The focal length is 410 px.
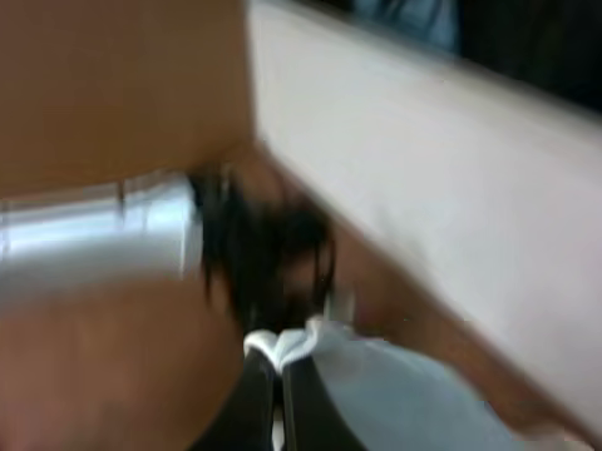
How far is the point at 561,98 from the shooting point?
1.640 feet

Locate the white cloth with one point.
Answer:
[385,388]

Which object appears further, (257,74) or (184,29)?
(257,74)

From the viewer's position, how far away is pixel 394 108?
0.669 meters

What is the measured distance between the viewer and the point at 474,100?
0.548 metres

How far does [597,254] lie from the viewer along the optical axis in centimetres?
49.5

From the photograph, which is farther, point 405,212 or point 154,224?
point 405,212

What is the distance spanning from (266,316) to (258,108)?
2.450 ft

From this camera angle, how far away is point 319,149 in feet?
2.955

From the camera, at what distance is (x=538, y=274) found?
57.1cm

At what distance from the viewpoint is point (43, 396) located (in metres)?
0.619

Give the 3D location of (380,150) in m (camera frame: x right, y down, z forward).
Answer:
(0.142, -0.134, 0.738)

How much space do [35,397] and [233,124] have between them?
2.404ft

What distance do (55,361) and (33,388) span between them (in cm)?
5.1

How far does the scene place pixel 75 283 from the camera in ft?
1.029

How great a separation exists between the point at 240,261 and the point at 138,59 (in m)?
0.639

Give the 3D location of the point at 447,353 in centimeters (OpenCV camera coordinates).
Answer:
(23.8, 21.0, 67.8)

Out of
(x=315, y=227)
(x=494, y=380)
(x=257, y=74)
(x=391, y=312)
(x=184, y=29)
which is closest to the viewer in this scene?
(x=315, y=227)
